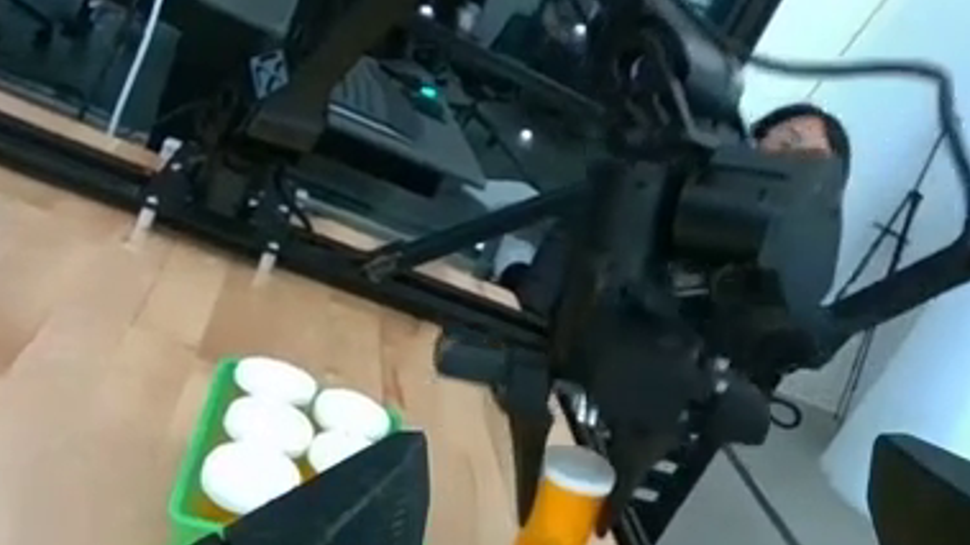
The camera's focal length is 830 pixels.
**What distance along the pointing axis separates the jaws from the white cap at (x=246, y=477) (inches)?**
Roughly 9.6 inches.

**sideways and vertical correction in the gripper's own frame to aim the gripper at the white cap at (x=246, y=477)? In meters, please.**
To line the gripper up with the white cap at (x=246, y=477) in its own frame, it should move 0.155 meters to the left and 0.147 meters down.

